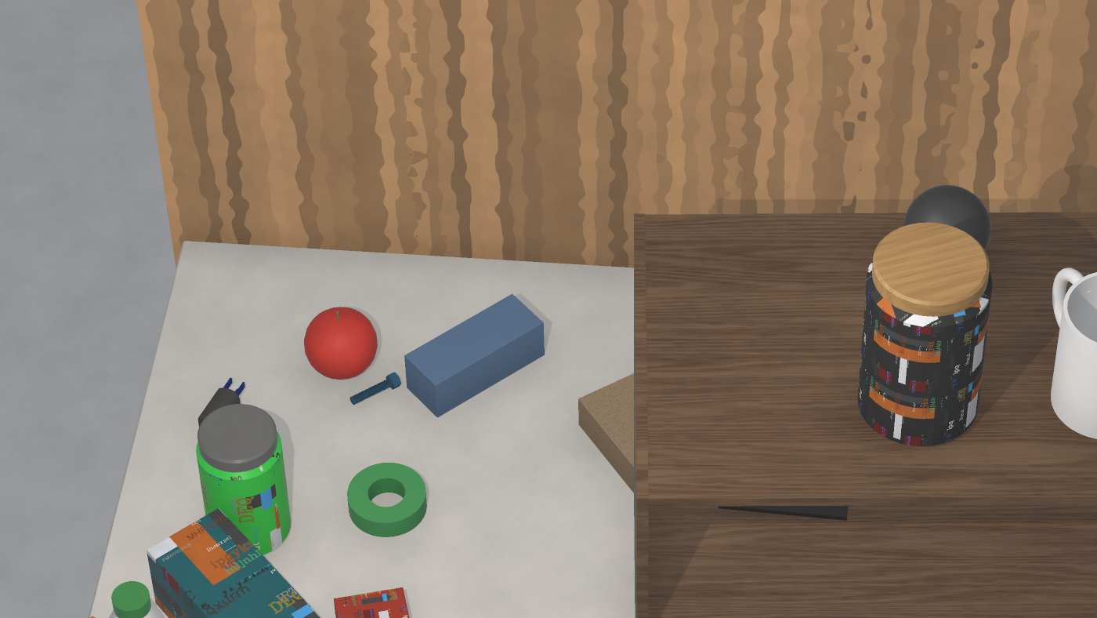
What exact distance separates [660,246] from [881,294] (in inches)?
10.96

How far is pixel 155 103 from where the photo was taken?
9.403ft

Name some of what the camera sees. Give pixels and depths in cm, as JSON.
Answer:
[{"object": "jar", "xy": [924, 334], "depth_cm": 225.7}]

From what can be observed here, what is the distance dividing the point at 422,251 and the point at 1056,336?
74.1 cm

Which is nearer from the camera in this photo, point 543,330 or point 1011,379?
point 1011,379

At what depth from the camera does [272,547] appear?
272.4 cm

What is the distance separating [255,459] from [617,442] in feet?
1.06

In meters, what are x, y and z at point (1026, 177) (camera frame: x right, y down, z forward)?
(0.417, -0.115, 2.823)

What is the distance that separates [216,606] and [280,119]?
0.48 metres

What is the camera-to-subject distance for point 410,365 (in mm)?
2826

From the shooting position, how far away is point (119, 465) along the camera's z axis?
3652 millimetres

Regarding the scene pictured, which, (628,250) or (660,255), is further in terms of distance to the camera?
(628,250)

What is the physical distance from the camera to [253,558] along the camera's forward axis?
2637mm

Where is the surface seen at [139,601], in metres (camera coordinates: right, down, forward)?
(-0.322, 0.230, 2.543)

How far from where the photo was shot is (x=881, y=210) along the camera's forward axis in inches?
113.00

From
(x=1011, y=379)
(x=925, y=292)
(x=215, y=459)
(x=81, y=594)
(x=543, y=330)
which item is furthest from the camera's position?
(x=81, y=594)

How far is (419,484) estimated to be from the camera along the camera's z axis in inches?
108.55

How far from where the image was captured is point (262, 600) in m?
2.61
